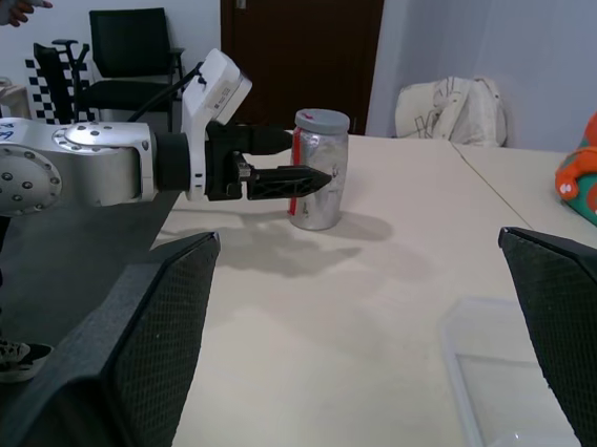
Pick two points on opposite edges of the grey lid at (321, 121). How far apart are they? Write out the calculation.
Actual size ~ 4.9 cm
Edges: (295, 118), (349, 125)
Apparent size = sqrt((349 - 295)**2 + (125 - 118)**2) = 54 px
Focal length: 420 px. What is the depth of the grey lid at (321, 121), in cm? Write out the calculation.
Depth = focal length * actual size / apparent size = 420 * 4.9 / 54 = 38.1 cm
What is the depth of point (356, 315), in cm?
31.9
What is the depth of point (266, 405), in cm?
24.2
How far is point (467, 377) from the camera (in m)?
0.275
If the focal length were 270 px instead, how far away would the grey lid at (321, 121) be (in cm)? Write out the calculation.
Depth = focal length * actual size / apparent size = 270 * 4.9 / 54 = 24.5 cm
